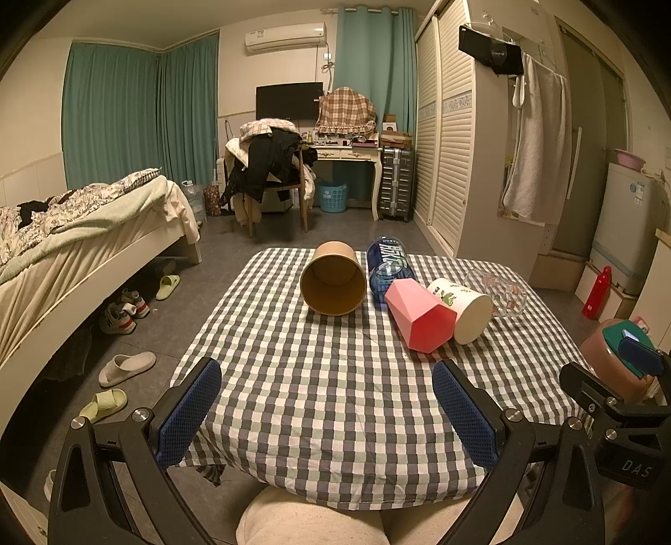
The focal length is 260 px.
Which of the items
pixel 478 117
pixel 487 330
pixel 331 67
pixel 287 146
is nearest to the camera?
pixel 487 330

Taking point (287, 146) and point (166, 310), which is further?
point (287, 146)

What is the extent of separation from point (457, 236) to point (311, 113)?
202.0 centimetres

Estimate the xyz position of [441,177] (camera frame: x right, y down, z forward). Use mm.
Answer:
(852, -812, 1673)

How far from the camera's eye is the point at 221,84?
2188mm

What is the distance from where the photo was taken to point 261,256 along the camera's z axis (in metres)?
0.515

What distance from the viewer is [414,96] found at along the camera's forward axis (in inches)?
79.88

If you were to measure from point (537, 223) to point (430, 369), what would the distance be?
151.2 centimetres

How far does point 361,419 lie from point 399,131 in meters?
2.783

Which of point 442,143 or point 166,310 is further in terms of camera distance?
point 442,143

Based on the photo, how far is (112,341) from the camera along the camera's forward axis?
0.928 m

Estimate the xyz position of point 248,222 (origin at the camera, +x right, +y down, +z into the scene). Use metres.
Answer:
(-0.638, -0.517, 1.980)

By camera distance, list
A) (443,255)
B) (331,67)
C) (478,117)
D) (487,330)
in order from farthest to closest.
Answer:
(331,67) → (443,255) → (478,117) → (487,330)

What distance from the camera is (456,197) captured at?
142.1cm

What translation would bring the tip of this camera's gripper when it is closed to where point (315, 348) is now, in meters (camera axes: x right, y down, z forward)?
(-0.015, 0.038, 0.169)

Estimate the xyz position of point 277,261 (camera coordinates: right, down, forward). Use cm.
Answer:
(-9.7, -4.9, 49.3)

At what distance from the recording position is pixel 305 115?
7.489 feet

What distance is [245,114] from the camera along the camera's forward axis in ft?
7.786

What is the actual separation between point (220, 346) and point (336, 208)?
8.070ft

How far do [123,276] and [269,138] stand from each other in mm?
1194

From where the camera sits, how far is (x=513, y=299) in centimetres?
31.3

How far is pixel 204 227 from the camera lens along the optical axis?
228.7 cm

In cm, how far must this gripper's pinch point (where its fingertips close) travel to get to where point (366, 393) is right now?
13.9

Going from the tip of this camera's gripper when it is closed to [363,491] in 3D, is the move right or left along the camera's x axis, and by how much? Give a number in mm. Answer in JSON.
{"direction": "right", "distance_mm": 30}

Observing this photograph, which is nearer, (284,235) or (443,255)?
(443,255)

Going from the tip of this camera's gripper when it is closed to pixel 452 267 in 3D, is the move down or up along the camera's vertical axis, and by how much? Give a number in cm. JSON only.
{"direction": "up", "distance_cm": 7.5}

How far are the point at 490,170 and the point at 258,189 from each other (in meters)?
1.457
